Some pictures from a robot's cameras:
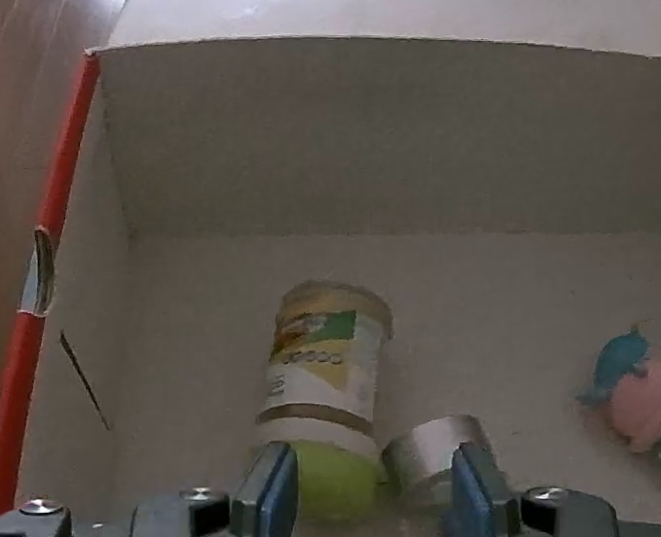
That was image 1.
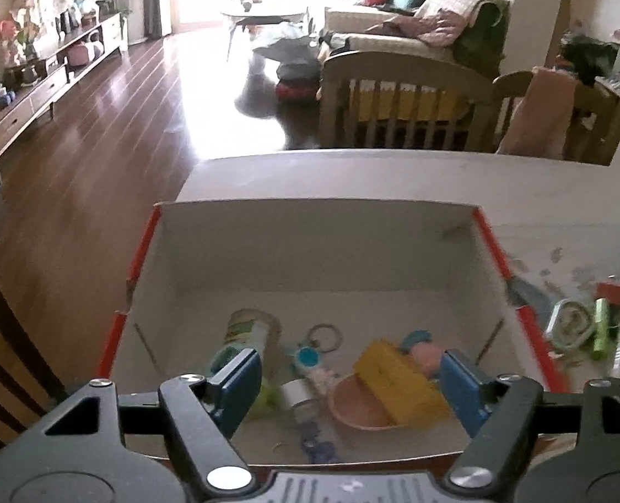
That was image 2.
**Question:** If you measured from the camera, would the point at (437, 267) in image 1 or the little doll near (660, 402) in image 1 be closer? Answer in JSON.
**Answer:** {"estimate": "little doll near (660, 402) in image 1"}

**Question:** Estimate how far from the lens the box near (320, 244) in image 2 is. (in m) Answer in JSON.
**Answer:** {"estimate_m": 0.368}

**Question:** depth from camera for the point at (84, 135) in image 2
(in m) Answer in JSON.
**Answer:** {"estimate_m": 2.347}

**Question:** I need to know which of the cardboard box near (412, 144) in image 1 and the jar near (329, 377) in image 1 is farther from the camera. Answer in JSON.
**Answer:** {"estimate": "cardboard box"}

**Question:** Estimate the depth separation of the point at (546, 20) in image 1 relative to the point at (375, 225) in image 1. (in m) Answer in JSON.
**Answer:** {"estimate_m": 0.135}

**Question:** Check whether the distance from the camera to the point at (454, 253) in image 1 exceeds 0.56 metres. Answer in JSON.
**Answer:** {"estimate": false}

